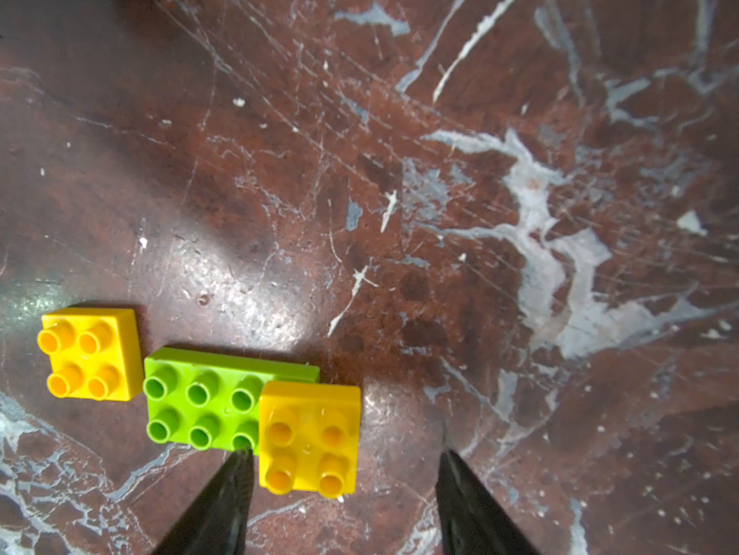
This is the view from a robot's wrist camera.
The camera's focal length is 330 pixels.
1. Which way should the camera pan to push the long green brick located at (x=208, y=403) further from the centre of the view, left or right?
right
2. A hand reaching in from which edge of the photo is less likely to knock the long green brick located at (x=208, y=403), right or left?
right
